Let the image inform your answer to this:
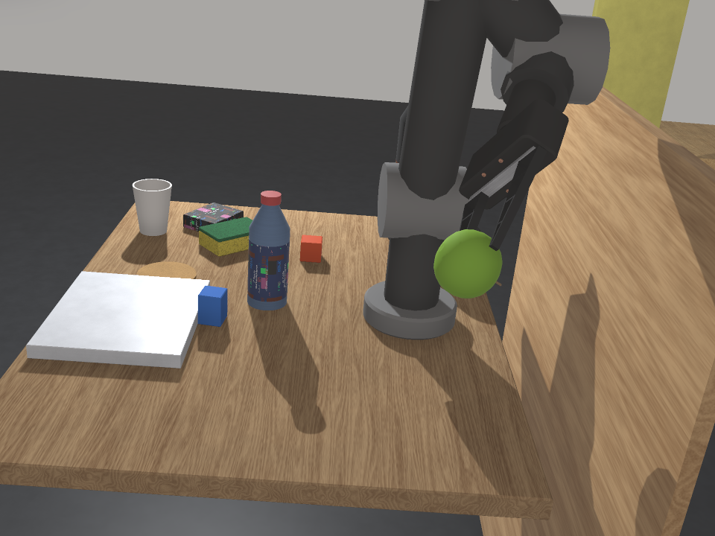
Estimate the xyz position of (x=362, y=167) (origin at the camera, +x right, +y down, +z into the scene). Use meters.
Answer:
(0.026, -0.541, 4.320)

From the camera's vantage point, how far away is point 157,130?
465.3 centimetres

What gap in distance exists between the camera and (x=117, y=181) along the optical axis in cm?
380.5

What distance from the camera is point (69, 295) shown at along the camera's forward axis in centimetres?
118.1

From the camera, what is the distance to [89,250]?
3065mm

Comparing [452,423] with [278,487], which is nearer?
[278,487]

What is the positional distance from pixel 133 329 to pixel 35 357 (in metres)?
0.13

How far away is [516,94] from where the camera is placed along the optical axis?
0.95 m

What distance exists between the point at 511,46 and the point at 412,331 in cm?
42.6

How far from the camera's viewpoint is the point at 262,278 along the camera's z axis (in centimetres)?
120.8

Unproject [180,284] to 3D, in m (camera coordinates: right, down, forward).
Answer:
(-0.272, 0.026, 1.241)

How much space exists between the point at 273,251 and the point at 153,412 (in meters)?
0.32

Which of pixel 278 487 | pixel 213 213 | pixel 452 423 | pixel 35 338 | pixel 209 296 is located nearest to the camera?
pixel 278 487

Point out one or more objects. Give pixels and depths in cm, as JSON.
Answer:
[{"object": "cube", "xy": [310, 249], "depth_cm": 139.6}, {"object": "block", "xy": [212, 306], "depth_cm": 115.9}]

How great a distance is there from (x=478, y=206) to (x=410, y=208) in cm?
19.8

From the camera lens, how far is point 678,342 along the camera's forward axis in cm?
88.0

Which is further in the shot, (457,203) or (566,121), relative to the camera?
(457,203)

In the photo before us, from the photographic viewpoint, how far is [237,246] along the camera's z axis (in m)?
1.42
